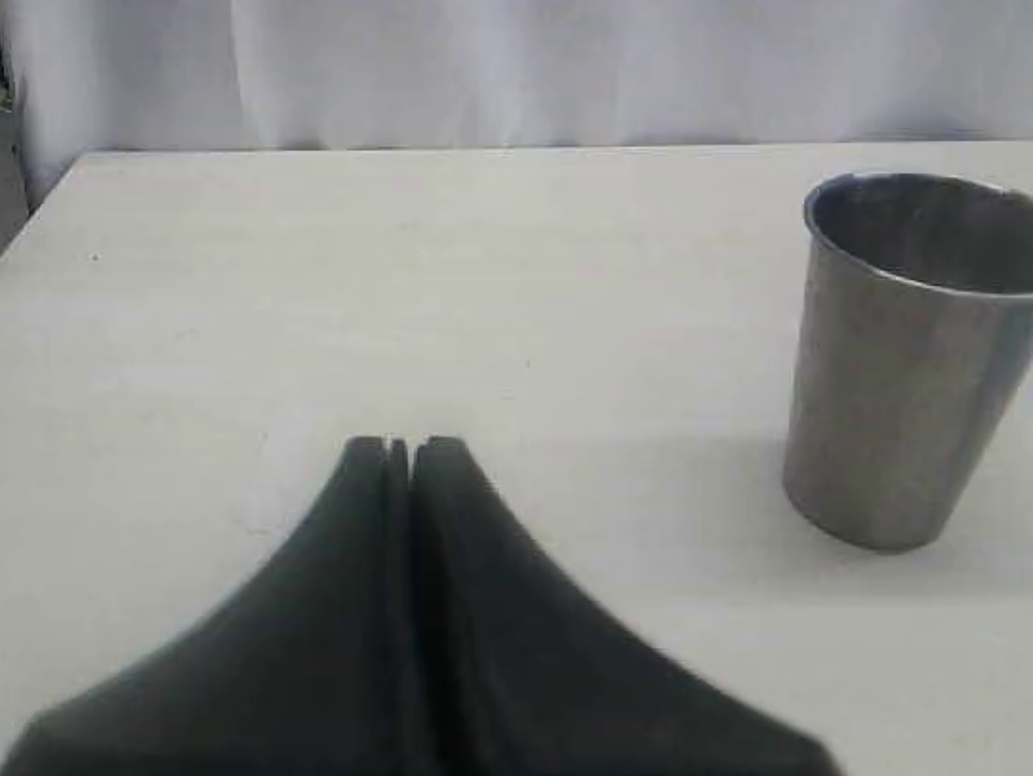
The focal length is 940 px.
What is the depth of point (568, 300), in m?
0.494
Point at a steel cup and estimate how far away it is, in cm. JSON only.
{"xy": [900, 363], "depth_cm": 30.4}
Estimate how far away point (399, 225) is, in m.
0.562
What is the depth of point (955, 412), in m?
0.312
